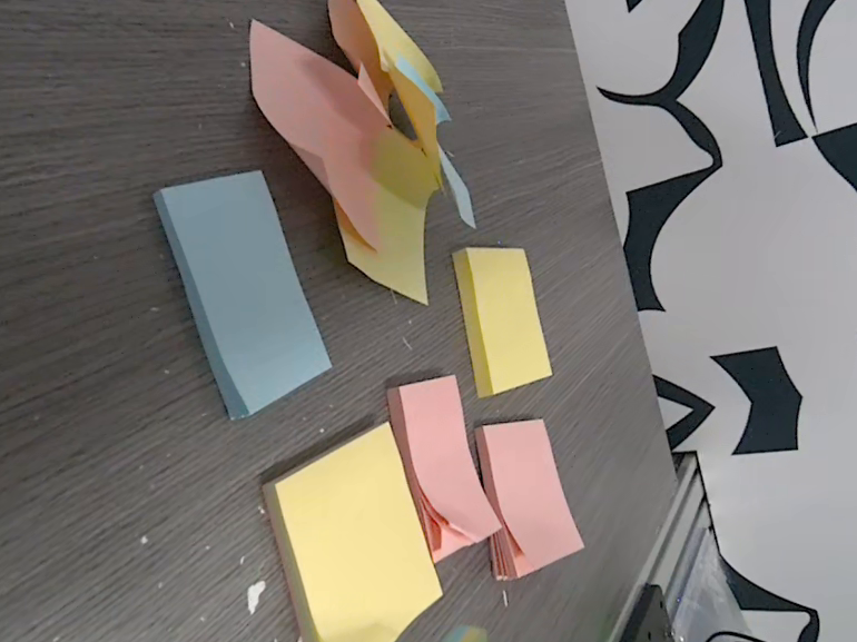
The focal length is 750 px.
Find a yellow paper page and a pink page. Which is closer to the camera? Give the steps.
Yellow paper page: at (510, 356), depth ≈ 43.1 cm
Pink page: at (457, 513), depth ≈ 35.3 cm
Depths: 35.3 < 43.1
Closer to the camera: pink page
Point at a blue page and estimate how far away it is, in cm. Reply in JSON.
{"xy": [257, 328], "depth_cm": 26.9}
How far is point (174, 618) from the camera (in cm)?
23.0
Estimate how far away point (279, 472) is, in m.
0.279
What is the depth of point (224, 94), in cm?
28.1
